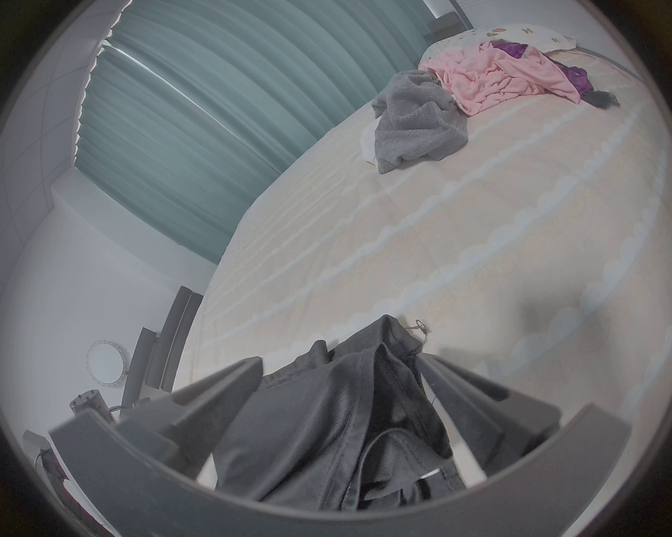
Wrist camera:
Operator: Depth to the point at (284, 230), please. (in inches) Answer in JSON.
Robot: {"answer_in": 16.4}
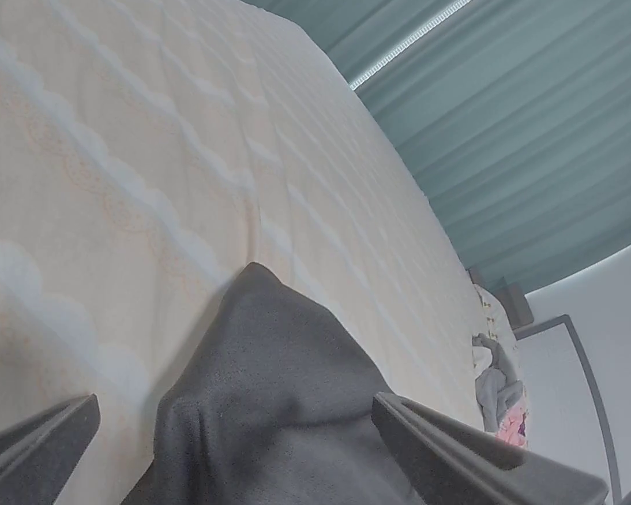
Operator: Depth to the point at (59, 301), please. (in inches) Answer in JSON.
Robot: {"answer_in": 3.3}
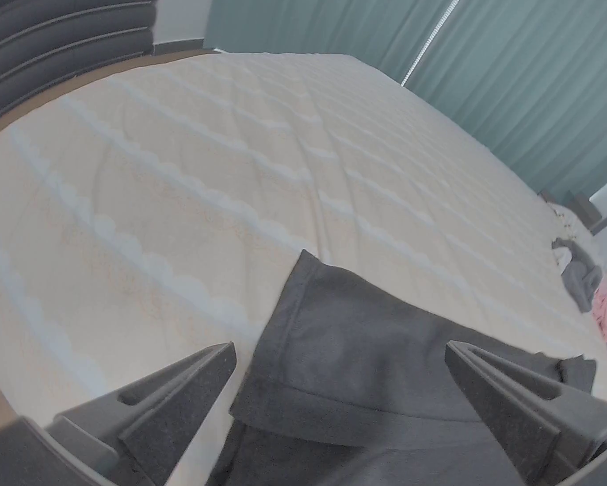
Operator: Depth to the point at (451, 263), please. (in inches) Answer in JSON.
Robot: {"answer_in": 9.6}
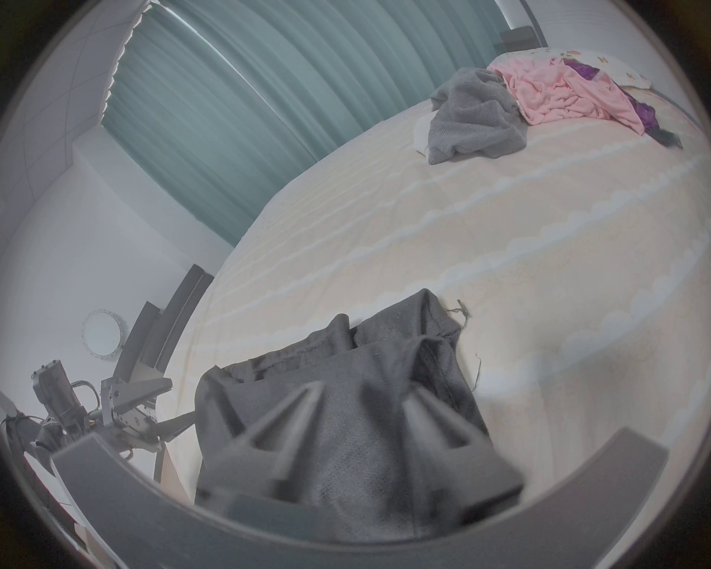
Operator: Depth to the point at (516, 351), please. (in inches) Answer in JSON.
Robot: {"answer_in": 3.2}
